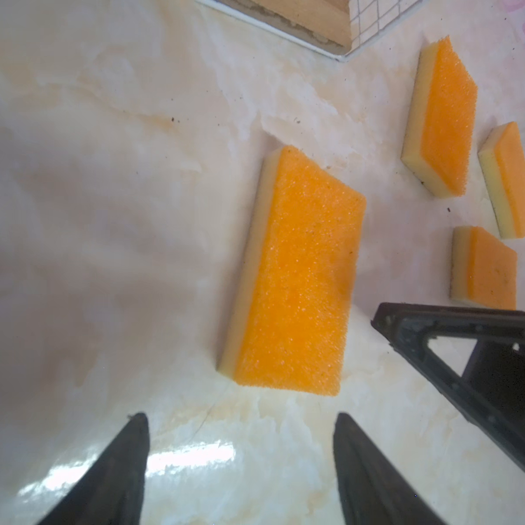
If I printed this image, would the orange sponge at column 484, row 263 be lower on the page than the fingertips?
no
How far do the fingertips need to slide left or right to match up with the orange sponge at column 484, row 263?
right by 10 in
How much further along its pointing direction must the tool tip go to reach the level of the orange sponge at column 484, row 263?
roughly 8 in
